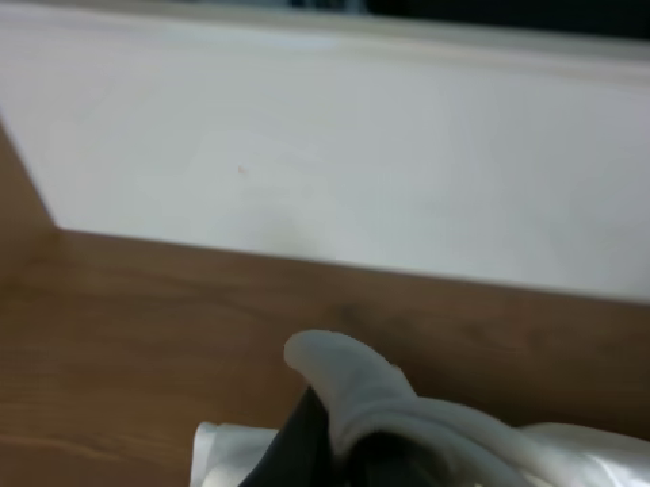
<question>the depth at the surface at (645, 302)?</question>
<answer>70.0 cm, roughly.</answer>
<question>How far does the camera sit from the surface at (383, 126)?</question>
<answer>It's about 56.0 cm away.</answer>
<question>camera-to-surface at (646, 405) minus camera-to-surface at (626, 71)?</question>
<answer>10.2 cm, approximately.</answer>
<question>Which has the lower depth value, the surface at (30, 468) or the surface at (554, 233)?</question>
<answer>The surface at (30, 468) is nearer the lens.</answer>
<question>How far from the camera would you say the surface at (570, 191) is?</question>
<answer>Approximately 58.3 cm.</answer>
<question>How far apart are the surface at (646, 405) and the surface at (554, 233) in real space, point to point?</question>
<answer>Around 25.9 cm, point to point.</answer>
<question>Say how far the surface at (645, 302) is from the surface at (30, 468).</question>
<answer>Close to 89.5 cm.</answer>
